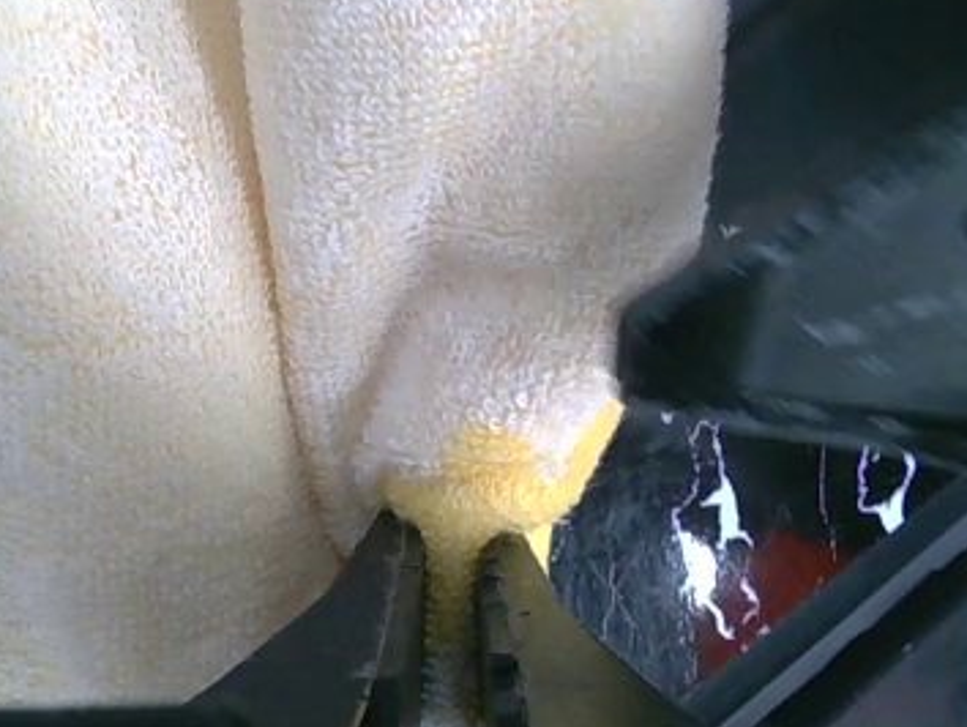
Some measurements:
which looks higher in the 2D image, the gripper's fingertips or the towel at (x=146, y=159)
The towel at (x=146, y=159)
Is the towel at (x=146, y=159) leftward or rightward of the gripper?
Left
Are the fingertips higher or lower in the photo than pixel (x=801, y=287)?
Lower
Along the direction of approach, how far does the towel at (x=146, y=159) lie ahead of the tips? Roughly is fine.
1 in
